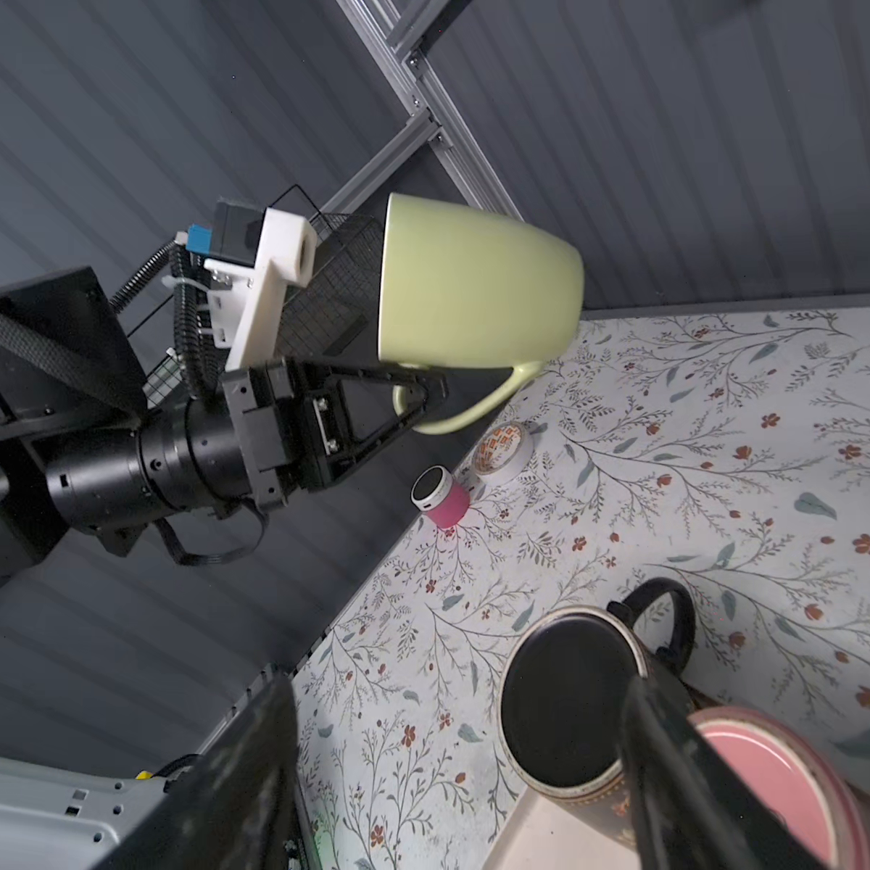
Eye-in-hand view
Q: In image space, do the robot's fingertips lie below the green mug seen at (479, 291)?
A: Yes
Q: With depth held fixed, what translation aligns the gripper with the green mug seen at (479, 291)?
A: Right 12 mm, up 35 mm
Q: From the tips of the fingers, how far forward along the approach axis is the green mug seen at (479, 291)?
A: About 177 mm
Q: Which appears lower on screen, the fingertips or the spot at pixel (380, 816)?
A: The spot at pixel (380, 816)
